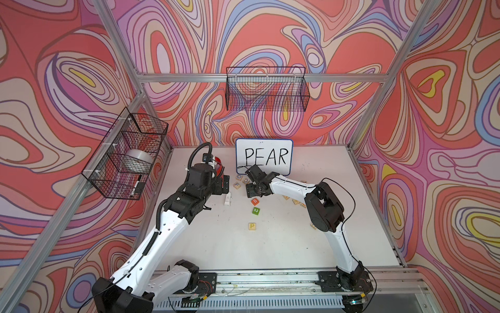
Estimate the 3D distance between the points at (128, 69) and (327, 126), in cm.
107.9
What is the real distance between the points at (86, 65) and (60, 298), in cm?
73.0
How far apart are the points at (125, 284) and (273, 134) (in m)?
1.012
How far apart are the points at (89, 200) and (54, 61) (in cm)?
43.3
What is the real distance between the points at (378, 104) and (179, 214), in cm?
109.2
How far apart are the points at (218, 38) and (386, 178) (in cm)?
102.1
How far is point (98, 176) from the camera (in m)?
0.647
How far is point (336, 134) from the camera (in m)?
1.211
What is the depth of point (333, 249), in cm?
63.4
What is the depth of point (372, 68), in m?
0.901
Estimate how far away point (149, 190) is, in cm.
104.5
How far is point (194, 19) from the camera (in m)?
0.759
